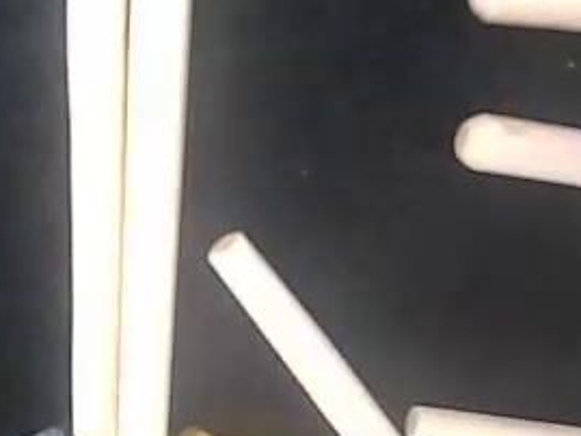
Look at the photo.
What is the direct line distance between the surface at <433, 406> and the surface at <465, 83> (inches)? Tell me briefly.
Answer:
Close to 1.6 inches.
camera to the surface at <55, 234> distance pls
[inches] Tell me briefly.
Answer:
4.4 inches, roughly.
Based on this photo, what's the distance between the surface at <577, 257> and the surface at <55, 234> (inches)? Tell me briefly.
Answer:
Somewhere around 2.4 inches.
